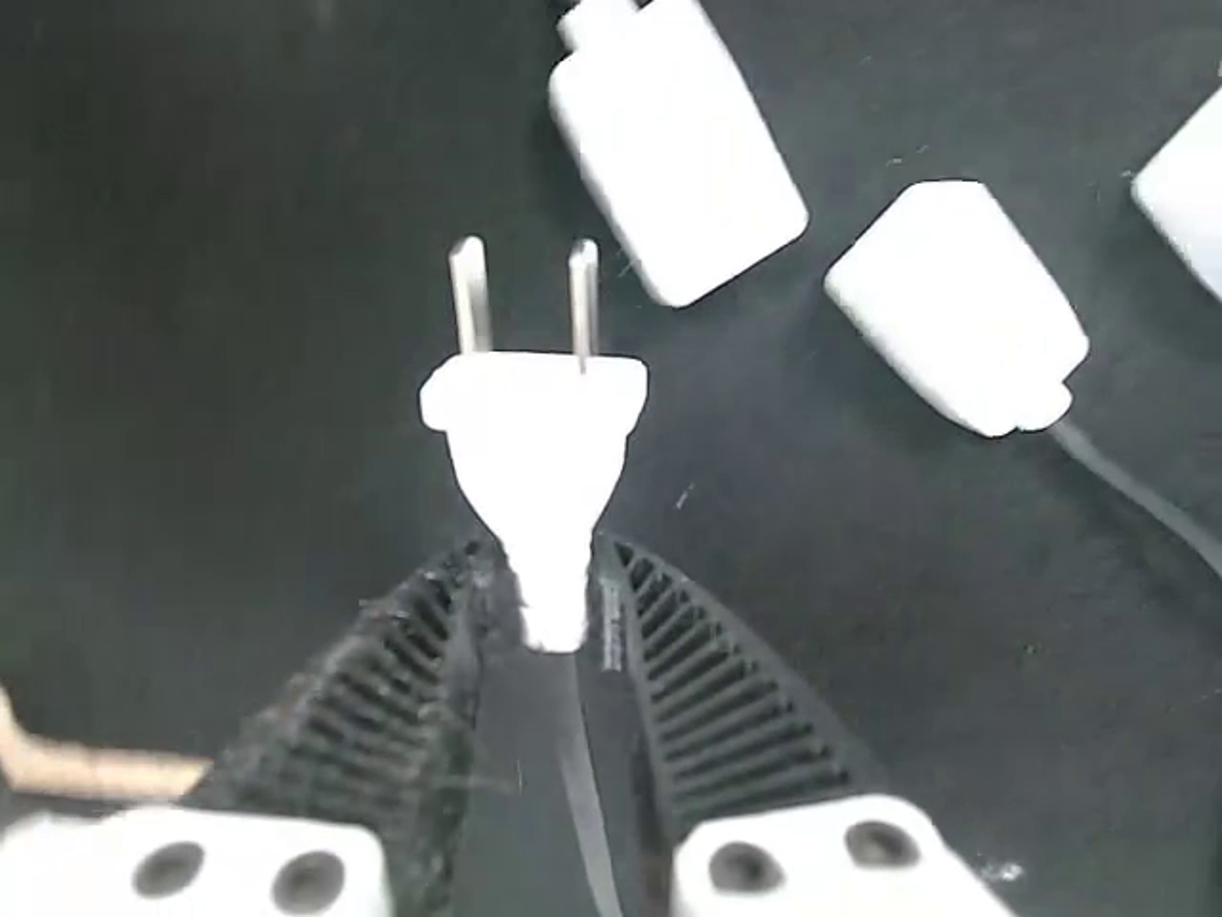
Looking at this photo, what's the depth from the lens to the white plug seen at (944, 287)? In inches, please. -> Approximately 6.7 in.
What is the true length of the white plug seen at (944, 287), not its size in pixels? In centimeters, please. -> Approximately 5.7 cm.
